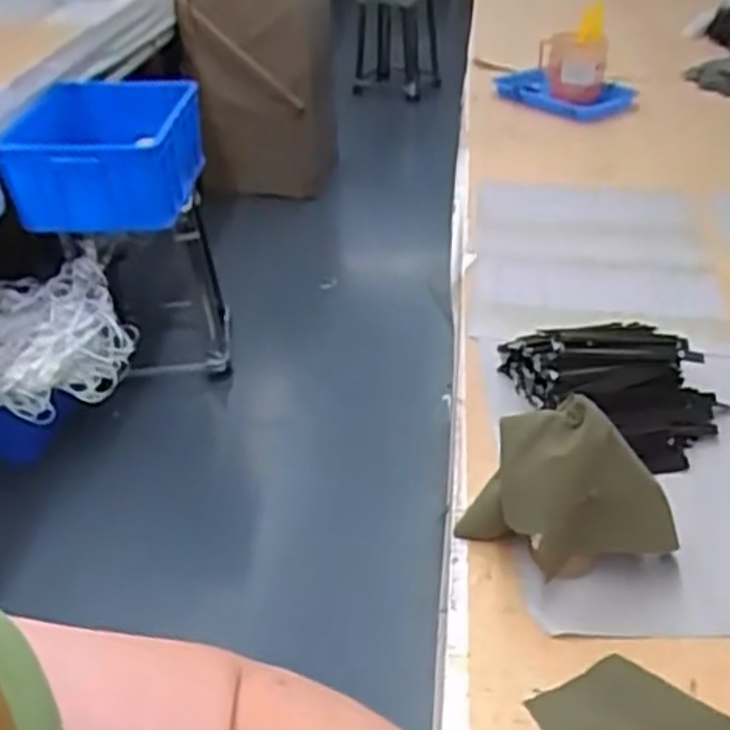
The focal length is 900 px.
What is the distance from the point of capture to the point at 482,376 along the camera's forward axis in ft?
3.642

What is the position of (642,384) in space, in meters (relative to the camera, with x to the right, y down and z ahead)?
(0.308, 0.021, 0.975)

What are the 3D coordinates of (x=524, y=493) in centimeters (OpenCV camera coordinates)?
(13.3, 10.7, 73.2)

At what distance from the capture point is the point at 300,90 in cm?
263.9

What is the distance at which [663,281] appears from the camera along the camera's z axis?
130.1cm

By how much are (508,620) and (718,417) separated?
0.387 metres

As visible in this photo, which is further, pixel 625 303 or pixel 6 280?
pixel 6 280

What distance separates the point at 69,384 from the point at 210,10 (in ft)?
4.082

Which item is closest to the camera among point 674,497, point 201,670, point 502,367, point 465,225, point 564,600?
point 201,670

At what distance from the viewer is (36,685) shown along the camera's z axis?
25.4 centimetres

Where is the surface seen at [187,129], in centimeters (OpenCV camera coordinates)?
(-39.4, -52.3, 213.0)

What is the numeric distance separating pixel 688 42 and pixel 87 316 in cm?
149.0

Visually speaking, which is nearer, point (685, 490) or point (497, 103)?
point (685, 490)

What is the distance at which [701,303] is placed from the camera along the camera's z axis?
1.259m

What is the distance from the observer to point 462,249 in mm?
1355

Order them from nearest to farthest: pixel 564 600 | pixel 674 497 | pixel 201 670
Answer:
1. pixel 201 670
2. pixel 564 600
3. pixel 674 497

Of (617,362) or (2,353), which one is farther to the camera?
(2,353)

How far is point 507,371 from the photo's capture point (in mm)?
1070

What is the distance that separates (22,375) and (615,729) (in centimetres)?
156.3

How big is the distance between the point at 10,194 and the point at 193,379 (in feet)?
2.086

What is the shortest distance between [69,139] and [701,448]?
4.802 ft

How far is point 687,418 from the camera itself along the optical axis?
3.164 ft

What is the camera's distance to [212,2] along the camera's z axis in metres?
2.666
